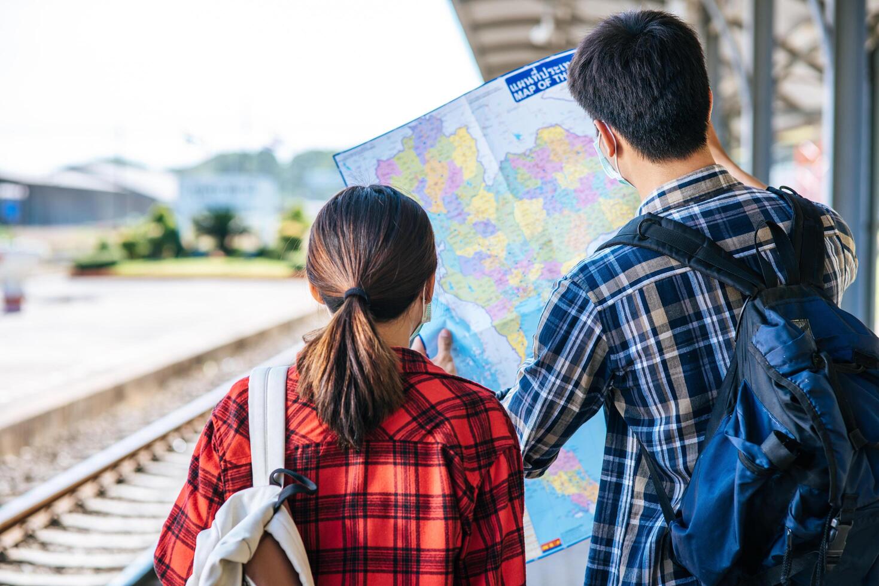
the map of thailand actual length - 0.9 metres
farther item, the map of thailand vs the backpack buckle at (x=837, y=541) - the map of thailand
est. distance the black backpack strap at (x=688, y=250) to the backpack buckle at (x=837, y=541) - 0.4 metres
